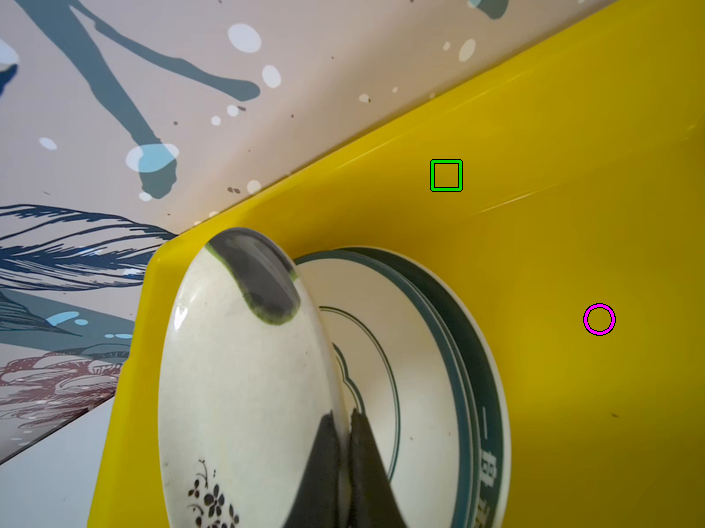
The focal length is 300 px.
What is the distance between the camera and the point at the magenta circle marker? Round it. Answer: about 16 cm
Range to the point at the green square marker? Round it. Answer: about 17 cm
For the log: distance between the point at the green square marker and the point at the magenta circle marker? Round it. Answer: about 11 cm
